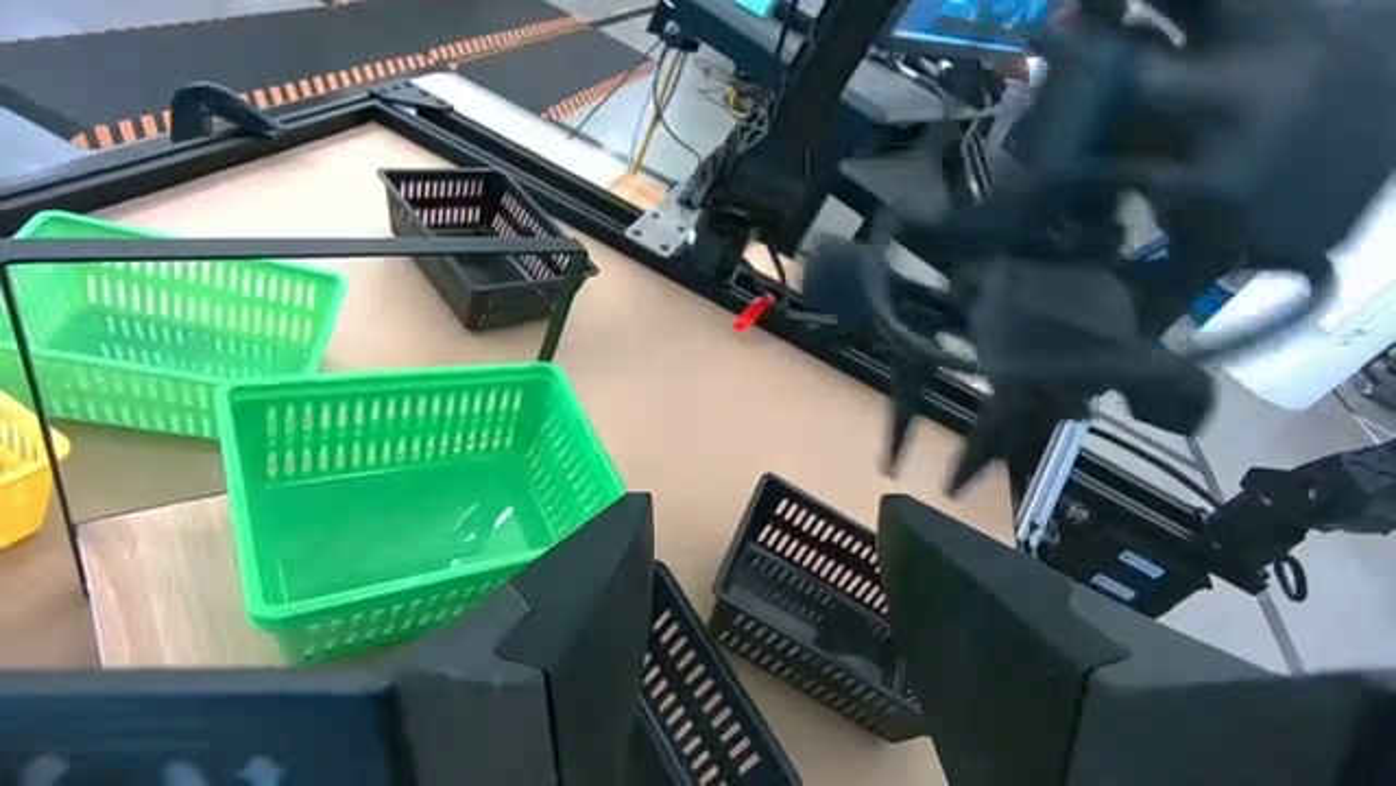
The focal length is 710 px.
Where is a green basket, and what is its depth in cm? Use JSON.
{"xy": [415, 477], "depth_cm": 37.6}
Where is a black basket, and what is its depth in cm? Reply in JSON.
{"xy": [781, 601], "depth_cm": 46.0}
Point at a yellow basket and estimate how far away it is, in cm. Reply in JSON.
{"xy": [27, 479], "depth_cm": 29.1}
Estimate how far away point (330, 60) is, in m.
2.571
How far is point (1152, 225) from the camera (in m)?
0.261
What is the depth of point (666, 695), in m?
0.317
